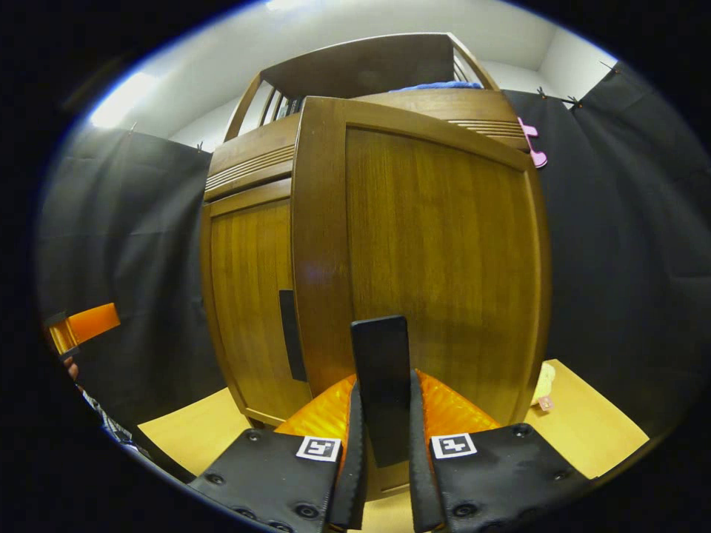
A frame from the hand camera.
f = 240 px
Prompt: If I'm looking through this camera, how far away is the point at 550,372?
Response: ~0.446 meters

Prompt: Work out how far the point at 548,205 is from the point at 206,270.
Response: ~1.017 meters

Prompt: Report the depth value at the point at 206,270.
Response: ~0.375 meters

